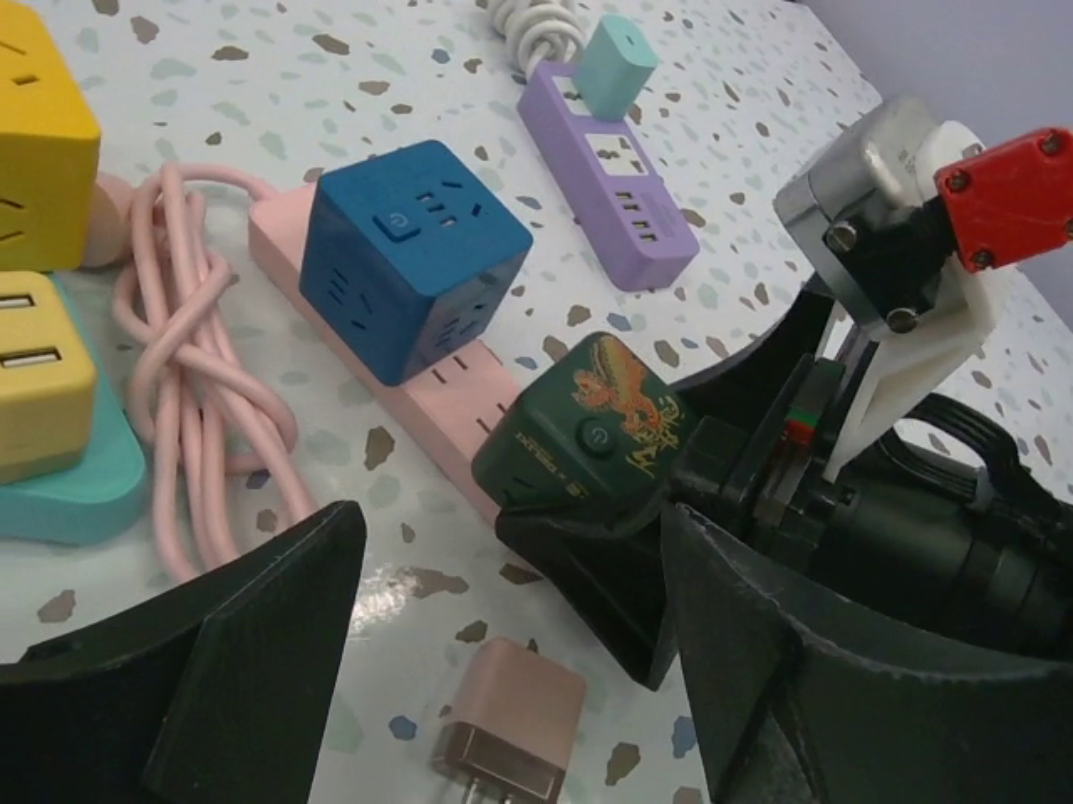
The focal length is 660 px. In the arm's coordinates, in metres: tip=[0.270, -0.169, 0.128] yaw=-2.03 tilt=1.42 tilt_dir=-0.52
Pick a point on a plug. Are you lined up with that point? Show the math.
Plug: at (51, 134)
Where the gripper would land, going straight down: (401, 635)
Gap right in the picture ≈ -0.132 m
Gap up in the picture ≈ 0.107 m
Picture right, in the arm's axes = (cos(yaw), sin(yaw)) = (cos(-2.03), sin(-2.03)) = (-0.443, -0.896)
Picture up, in the arm's axes = (-sin(yaw), cos(yaw)) = (0.896, -0.443)
Move = gap right * picture right + gap up * picture up = -0.132 * (-0.443, -0.896) + 0.107 * (0.896, -0.443) = (0.154, 0.071) m
Target = tip + move = (0.270, -0.169) + (0.154, 0.071) = (0.424, -0.098) m
Length of the move = sqrt(0.154^2 + 0.071^2) = 0.170 m
Lined up (within 0.02 m)? 0.170 >= 0.02, so no
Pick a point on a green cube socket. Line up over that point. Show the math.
Green cube socket: at (597, 431)
Where the gripper would land, going straight down: (401, 635)
Gap right in the picture ≈ 0.039 m
Gap up in the picture ≈ 0.046 m
Picture right, in the arm's axes = (cos(yaw), sin(yaw)) = (cos(-2.03), sin(-2.03)) = (-0.443, -0.896)
Picture up, in the arm's axes = (-sin(yaw), cos(yaw)) = (0.896, -0.443)
Move = gap right * picture right + gap up * picture up = 0.039 * (-0.443, -0.896) + 0.046 * (0.896, -0.443) = (0.024, -0.055) m
Target = tip + move = (0.270, -0.169) + (0.024, -0.055) = (0.294, -0.224) m
Length of the move = sqrt(0.024^2 + (-0.055)^2) = 0.060 m
Already lined up (within 0.02 m)? 0.060 >= 0.02, so no
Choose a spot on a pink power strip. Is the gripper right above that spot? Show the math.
Pink power strip: at (448, 409)
Where the gripper would land, going straight down: (401, 635)
Gap right in the picture ≈ 0.004 m
Gap up in the picture ≈ 0.084 m
Picture right, in the arm's axes = (cos(yaw), sin(yaw)) = (cos(-2.03), sin(-2.03)) = (-0.443, -0.896)
Picture up, in the arm's axes = (-sin(yaw), cos(yaw)) = (0.896, -0.443)
Move = gap right * picture right + gap up * picture up = 0.004 * (-0.443, -0.896) + 0.084 * (0.896, -0.443) = (0.073, -0.041) m
Target = tip + move = (0.270, -0.169) + (0.073, -0.041) = (0.343, -0.210) m
Length of the move = sqrt(0.073^2 + (-0.041)^2) = 0.084 m
Lined up (within 0.02 m)? 0.084 >= 0.02, so no
